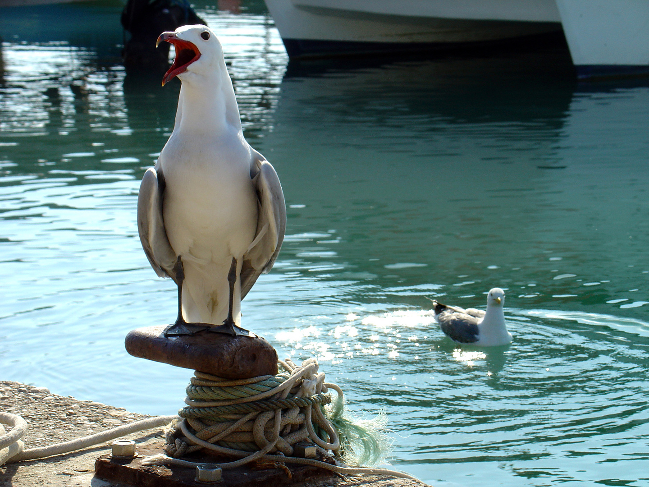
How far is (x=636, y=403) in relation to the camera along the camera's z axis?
17.0 ft

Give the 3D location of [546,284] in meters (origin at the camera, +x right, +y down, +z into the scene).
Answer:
(1.98, 0.36, 7.21)

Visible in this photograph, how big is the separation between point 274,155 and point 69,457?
8.82 m

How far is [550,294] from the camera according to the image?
22.9ft

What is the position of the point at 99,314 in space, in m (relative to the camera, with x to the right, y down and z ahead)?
(-1.86, 0.59, 6.68)

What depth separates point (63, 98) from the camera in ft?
55.4

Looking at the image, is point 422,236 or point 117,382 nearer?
point 117,382

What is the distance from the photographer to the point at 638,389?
5.38 metres

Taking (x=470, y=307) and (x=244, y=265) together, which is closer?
(x=244, y=265)

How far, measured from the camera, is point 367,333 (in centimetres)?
632

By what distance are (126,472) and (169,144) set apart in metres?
1.31

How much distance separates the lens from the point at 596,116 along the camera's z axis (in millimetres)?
14711

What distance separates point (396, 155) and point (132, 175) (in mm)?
3874

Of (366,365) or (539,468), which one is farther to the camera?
(366,365)

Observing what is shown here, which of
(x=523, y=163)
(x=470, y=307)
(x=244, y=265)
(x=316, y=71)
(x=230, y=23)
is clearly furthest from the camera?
(x=230, y=23)

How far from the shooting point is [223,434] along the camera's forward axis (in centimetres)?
321

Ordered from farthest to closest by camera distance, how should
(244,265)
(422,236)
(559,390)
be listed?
(422,236) → (559,390) → (244,265)

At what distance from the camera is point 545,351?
6.07 metres

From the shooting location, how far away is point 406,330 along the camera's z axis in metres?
6.48

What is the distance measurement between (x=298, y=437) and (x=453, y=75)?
715 inches

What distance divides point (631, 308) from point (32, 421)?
4.82 m

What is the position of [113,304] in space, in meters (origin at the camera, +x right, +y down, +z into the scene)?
(-1.79, 0.52, 6.87)

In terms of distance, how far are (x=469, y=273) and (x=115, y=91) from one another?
1249cm
